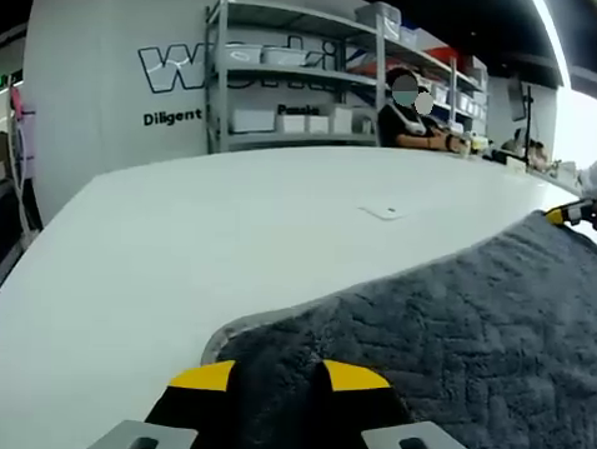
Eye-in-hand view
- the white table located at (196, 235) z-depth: 25.1 centimeters
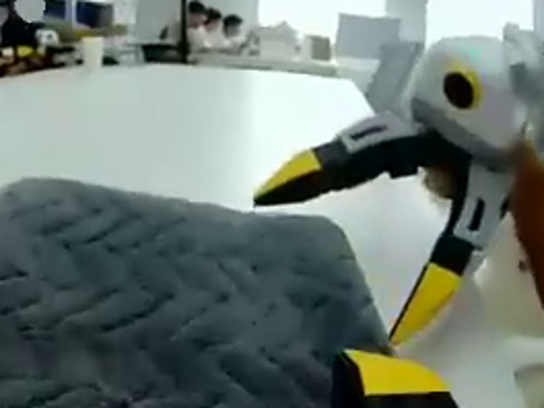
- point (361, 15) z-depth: 562.3 centimeters
